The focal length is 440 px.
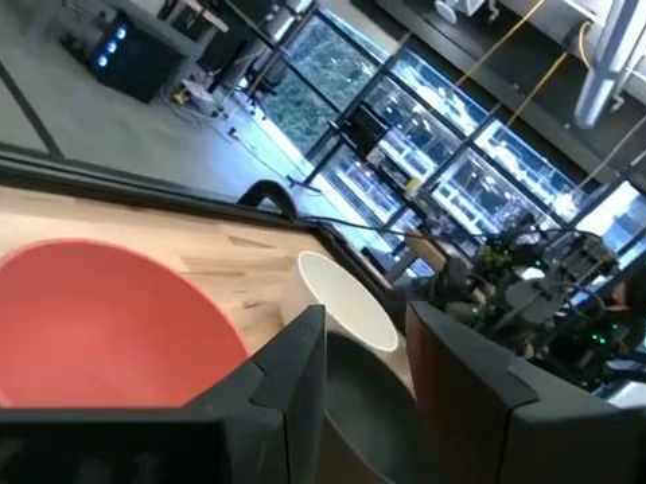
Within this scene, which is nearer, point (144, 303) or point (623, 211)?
point (144, 303)

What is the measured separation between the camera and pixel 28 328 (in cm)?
23.5

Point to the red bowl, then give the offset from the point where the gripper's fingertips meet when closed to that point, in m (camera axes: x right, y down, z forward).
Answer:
(92, 323), offset (-0.152, 0.030, 0.156)

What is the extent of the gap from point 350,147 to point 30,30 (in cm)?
269.7

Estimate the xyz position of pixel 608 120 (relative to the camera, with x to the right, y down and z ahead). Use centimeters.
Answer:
(232.7, -99.1, 351.5)

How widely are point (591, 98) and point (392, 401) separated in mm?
3705

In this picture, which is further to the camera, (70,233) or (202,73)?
(202,73)

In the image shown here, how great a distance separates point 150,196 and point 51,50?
132.24 inches

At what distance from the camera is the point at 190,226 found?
518mm

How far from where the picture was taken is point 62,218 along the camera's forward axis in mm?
366

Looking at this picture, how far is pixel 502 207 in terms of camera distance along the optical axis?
3.818 metres

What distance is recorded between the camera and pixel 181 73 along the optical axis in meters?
3.599

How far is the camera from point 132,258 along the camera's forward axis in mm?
270

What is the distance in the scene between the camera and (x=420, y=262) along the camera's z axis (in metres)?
2.324

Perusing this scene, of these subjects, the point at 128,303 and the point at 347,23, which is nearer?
the point at 128,303

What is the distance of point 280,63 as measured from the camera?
452.8 cm

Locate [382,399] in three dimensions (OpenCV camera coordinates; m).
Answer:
(0.054, 0.142, 0.390)

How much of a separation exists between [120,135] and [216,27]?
144.6cm
